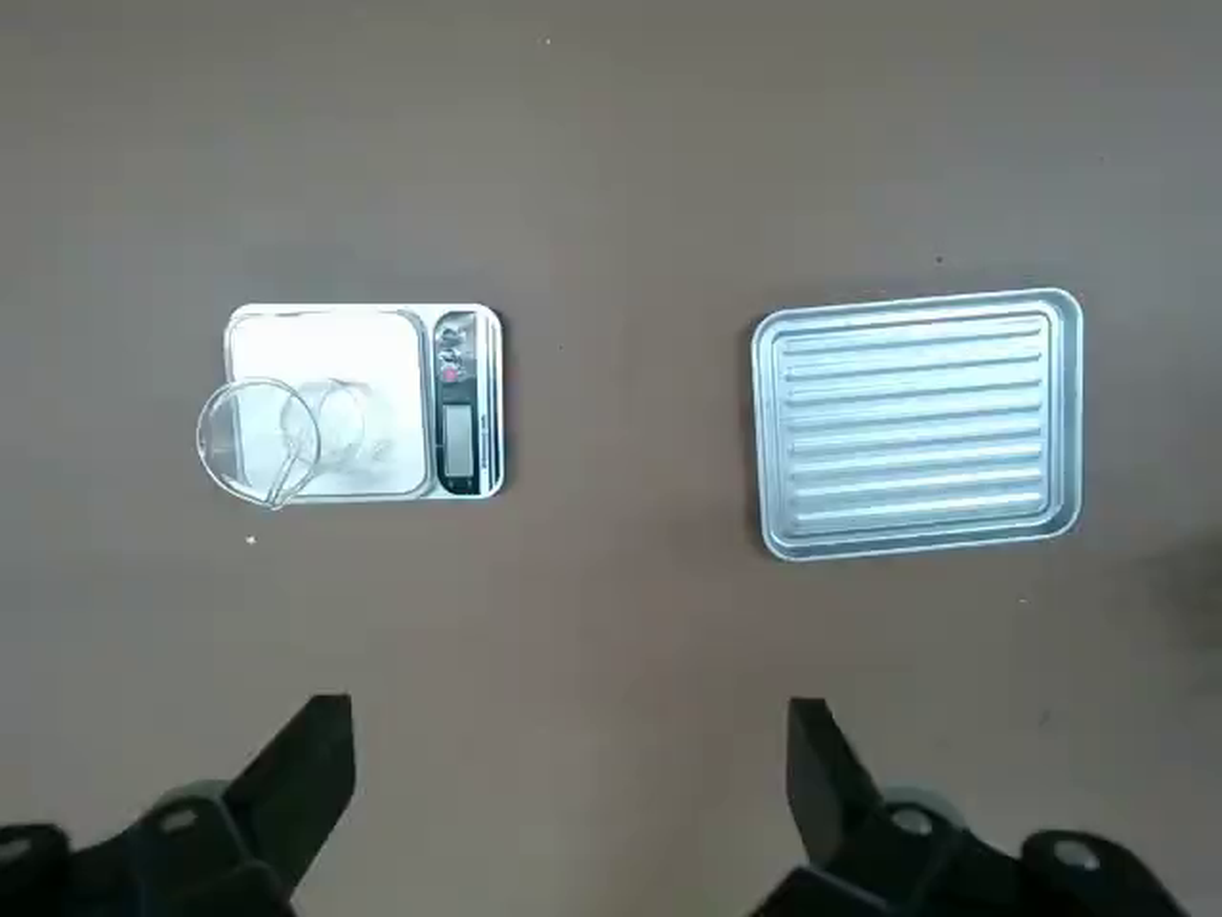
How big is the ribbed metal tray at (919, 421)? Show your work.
Real size ≈ 25.9 cm
Edge pixels: (757, 437), (1082, 412)
Apparent size = √((1082 - 757)² + (437 - 412)²) = 326 px
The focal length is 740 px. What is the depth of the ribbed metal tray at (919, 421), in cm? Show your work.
Depth = focal length · real size / apparent size = 740 · 25.9 / 326 = 58.8 cm
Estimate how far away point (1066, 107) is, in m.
0.55
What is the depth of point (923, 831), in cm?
9.2
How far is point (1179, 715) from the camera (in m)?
0.63
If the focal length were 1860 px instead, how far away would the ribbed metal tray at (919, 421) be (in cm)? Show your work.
Depth = focal length · real size / apparent size = 1860 · 25.9 / 326 = 147.8 cm
